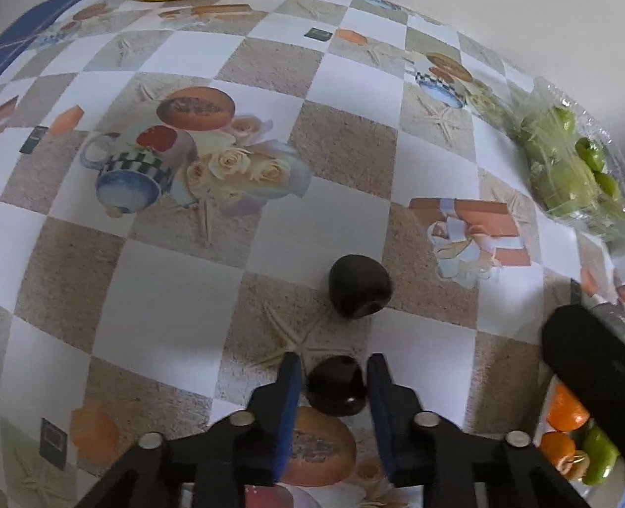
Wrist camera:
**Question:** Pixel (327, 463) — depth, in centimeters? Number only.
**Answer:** 12.0

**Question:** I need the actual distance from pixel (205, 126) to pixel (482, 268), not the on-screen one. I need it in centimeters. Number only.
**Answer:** 19.4

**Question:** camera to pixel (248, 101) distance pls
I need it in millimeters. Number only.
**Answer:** 179

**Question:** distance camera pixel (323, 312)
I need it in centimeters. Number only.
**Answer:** 14.5

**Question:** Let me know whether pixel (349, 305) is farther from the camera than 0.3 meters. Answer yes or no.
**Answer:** No.

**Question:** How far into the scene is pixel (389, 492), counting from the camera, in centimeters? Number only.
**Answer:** 11.8

